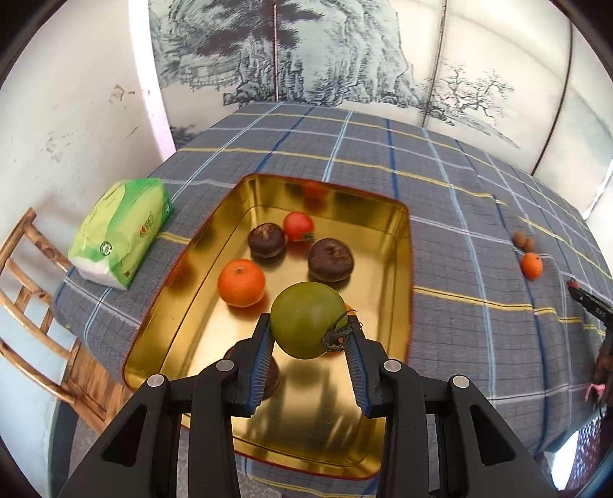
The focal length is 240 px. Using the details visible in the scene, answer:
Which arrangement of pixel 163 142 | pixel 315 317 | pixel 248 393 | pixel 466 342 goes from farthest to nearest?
pixel 163 142 → pixel 466 342 → pixel 315 317 → pixel 248 393

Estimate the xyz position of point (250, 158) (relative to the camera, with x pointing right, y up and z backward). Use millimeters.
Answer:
(-95, 169, -359)

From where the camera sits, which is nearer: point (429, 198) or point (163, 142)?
point (429, 198)

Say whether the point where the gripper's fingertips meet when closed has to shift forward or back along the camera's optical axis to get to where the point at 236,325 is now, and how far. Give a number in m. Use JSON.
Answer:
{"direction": "forward", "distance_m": 0.058}

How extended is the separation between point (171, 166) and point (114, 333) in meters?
0.309

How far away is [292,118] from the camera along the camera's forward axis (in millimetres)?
490

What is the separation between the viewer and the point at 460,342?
17.9 cm

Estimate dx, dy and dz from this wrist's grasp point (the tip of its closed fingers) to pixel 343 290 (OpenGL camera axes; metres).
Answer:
(0.034, 0.007, -0.084)

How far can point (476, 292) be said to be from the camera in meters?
0.213

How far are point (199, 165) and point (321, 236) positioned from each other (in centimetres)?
26.1

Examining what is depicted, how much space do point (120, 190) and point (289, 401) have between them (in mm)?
288

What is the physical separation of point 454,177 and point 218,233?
416mm

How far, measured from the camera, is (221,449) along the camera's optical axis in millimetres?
40

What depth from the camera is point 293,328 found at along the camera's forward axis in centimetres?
9.8

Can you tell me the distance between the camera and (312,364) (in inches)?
6.77

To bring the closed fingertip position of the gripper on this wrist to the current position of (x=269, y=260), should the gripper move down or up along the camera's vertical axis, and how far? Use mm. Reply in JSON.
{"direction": "up", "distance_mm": 34}

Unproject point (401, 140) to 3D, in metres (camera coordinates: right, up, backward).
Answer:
(0.209, 0.266, -0.445)

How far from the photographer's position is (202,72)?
56.9 cm

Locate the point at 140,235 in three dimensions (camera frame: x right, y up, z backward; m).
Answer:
(-0.180, 0.027, -0.206)

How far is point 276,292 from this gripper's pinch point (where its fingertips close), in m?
0.084

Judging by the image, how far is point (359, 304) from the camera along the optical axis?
0.672ft

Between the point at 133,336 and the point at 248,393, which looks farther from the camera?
the point at 133,336

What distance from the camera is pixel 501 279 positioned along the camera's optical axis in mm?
222

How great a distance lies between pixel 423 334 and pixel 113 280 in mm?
311

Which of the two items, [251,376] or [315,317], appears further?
[315,317]

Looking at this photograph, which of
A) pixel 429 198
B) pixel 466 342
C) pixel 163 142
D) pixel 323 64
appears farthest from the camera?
pixel 163 142
